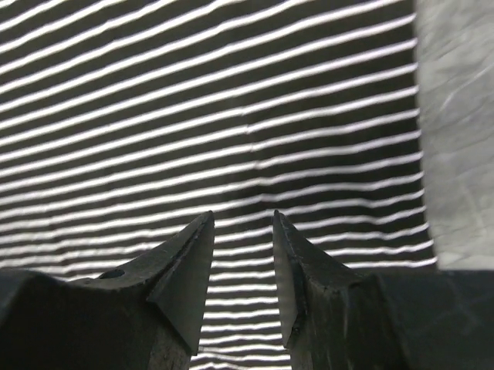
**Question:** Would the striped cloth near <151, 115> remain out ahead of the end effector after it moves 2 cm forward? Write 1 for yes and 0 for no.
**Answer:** 1

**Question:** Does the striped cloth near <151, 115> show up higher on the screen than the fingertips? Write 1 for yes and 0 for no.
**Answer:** 1

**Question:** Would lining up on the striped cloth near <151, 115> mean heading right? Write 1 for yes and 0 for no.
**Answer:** 0

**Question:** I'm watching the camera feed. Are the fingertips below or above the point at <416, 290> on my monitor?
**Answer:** above

